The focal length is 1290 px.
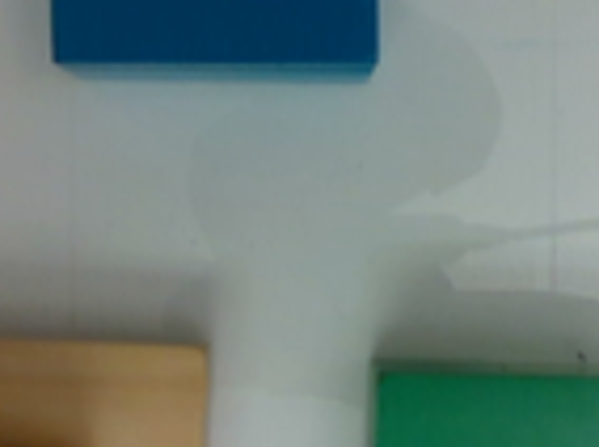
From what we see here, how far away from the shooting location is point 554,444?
0.278m

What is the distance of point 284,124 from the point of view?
30.7 centimetres

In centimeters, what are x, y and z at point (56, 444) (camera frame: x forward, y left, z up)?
(28.9, 5.4, -4.9)

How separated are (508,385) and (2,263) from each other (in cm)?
12.2

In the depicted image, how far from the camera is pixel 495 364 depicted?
29.9 cm

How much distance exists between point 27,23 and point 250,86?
0.054m

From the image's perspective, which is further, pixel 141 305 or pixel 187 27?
pixel 141 305

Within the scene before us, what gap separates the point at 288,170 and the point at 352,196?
0.053ft

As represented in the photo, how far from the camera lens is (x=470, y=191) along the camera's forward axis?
30.7 centimetres

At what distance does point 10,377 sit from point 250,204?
68 mm

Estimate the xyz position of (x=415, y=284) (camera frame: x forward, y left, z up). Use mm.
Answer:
(307, -28, -15)

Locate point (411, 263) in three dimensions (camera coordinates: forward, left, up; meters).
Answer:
(0.307, -0.027, -0.010)

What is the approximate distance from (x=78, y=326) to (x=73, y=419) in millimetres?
27

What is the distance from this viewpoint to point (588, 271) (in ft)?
1.005

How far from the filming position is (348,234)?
30.7cm

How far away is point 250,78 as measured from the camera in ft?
0.987

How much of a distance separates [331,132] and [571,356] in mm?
79

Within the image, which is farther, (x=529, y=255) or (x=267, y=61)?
(x=529, y=255)

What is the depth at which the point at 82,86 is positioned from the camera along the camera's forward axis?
1.011ft

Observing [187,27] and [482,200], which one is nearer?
[187,27]

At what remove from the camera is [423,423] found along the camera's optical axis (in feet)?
0.910
